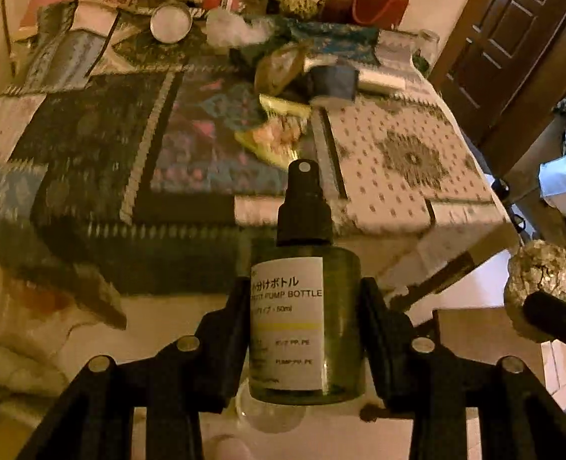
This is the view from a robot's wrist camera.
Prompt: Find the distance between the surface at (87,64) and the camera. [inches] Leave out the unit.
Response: 13.9

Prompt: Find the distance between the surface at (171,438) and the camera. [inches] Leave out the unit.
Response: 2.0

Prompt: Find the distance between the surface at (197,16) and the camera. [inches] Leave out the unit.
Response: 16.3

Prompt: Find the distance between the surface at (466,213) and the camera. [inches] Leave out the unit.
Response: 12.6

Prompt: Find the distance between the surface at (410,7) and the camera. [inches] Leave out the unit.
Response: 27.1

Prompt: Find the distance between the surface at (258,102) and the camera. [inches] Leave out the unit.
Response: 14.1

